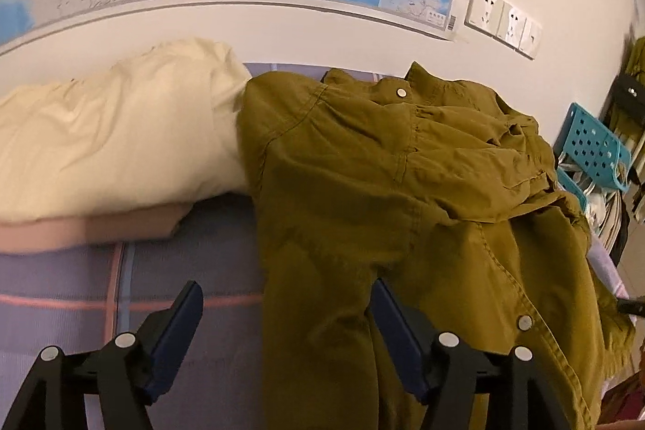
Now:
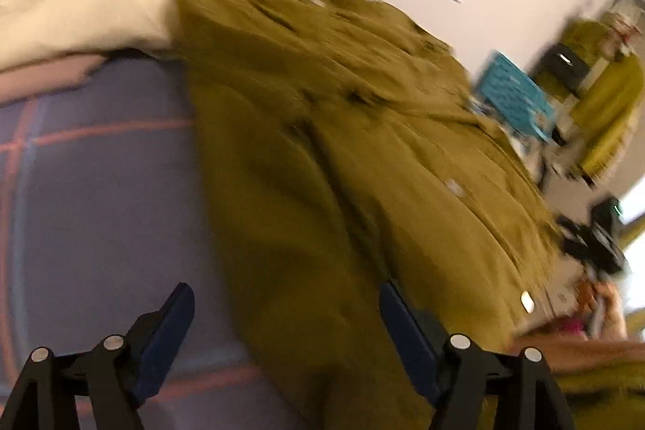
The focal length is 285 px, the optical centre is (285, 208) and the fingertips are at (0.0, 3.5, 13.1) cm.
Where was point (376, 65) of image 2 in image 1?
[460, 177]
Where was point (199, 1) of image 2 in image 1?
[263, 121]
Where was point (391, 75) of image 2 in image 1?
[475, 186]
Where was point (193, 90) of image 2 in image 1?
[261, 242]
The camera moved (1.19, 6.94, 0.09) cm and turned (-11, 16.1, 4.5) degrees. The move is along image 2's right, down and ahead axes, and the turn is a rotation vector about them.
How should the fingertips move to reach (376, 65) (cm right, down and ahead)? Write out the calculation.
In image 1: (460, 177)
Lens distortion: too large to triangulate
Depth ~ 27.0 cm
Right of the camera ~ 9.9 cm
Down from the camera ~ -15.4 cm
From the fingertips = (right, down, depth) - fingertips = (9.9, -15.4, 27.0) - (0.0, 3.5, 13.1) = (9.9, -18.9, 13.9) cm
Is that point where the fingertips would close? no
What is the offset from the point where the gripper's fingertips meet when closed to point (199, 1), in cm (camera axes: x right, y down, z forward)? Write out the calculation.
In image 1: (263, 121)
Lens distortion: too large to triangulate
Depth ~ 19.0 cm
Right of the camera ~ -7.4 cm
Down from the camera ~ -17.9 cm
From the fingertips = (right, down, depth) - fingertips = (-7.4, -17.9, 19.0) - (0.0, 3.5, 13.1) = (-7.4, -21.4, 5.9) cm
Is that point where the fingertips would close? no
